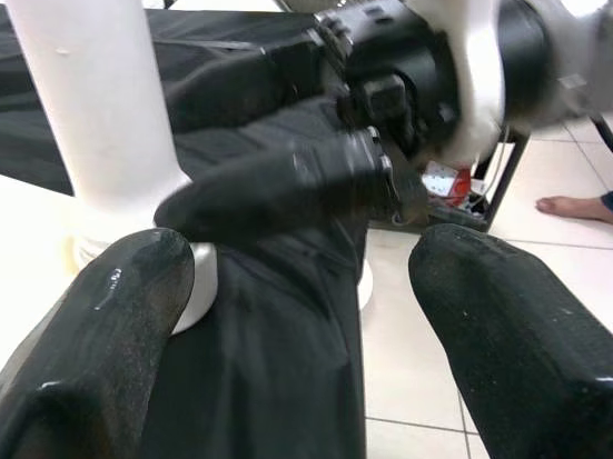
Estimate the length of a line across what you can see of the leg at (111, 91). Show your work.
Actual span ≈ 3.7 cm
Edges: (46, 110), (160, 78)
Span in pixels = √((160 - 46)² + (110 - 78)²) = 118 px
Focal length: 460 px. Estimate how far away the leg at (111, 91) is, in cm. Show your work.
Depth = focal length × actual span / span in pixels = 460 × 3.7 / 118 = 14.4 cm
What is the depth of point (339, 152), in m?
0.134
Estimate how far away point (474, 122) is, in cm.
14.3
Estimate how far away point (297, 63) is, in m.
0.182
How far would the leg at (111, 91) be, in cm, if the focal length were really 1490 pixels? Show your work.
Depth = focal length × actual span / span in pixels = 1490 × 3.7 / 118 = 46.7 cm
